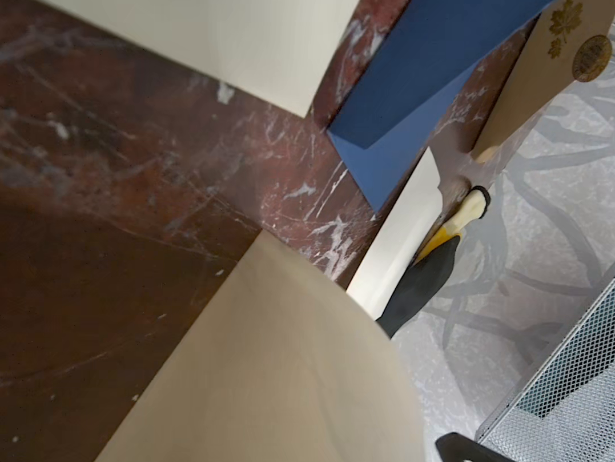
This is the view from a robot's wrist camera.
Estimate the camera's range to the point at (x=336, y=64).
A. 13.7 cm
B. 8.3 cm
A
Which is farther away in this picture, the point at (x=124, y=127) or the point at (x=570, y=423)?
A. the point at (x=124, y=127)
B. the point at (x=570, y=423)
B
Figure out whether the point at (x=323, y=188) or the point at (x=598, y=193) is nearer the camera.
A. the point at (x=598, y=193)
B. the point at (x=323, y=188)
B
